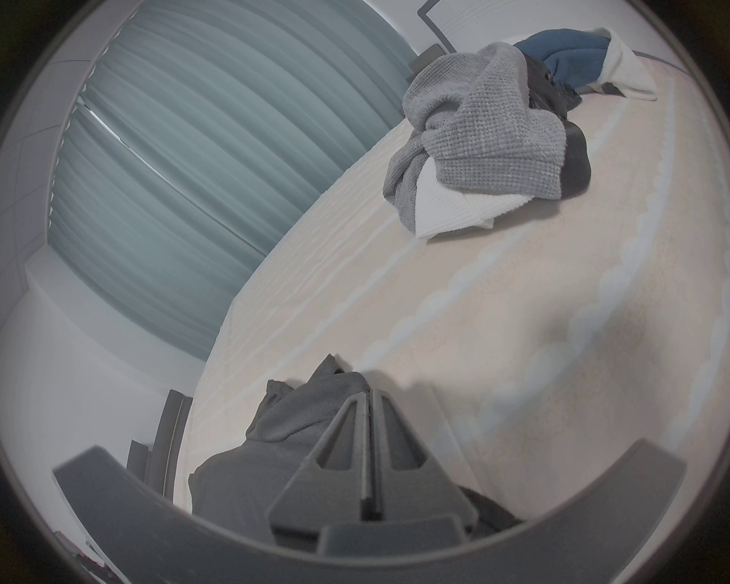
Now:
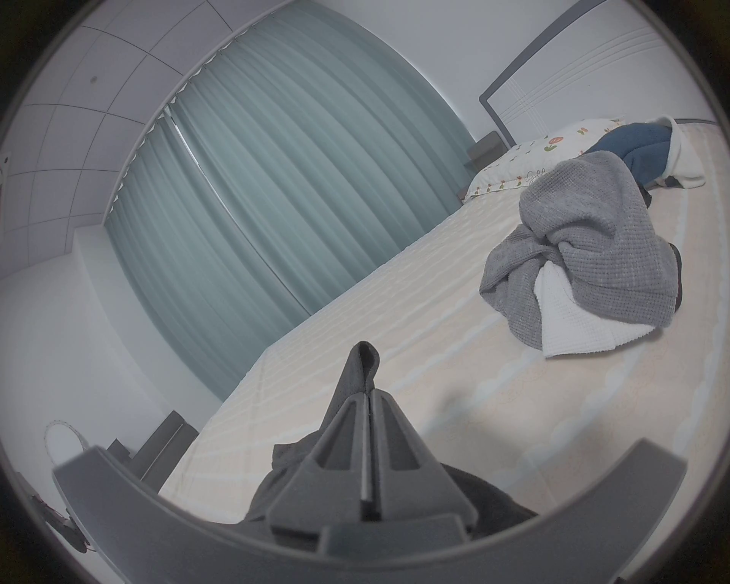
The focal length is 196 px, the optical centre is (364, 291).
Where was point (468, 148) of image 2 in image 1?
[410, 62]
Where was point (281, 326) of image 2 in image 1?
[242, 274]
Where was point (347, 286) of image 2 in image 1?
[294, 219]
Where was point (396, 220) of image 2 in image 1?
[336, 144]
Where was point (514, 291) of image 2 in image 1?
[403, 188]
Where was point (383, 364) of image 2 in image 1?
[311, 277]
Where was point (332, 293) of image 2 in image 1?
[282, 229]
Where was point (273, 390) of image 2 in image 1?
[239, 331]
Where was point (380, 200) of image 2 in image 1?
[316, 125]
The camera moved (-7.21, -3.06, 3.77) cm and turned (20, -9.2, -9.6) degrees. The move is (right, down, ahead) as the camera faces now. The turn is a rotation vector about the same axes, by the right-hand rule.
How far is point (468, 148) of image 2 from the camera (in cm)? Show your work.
In image 1: (410, 62)
Lens distortion: too large to triangulate
Estimated depth ≈ 112.9 cm
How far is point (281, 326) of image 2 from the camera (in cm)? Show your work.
In image 1: (242, 274)
Lens distortion: too large to triangulate
Estimated depth ≈ 142.4 cm
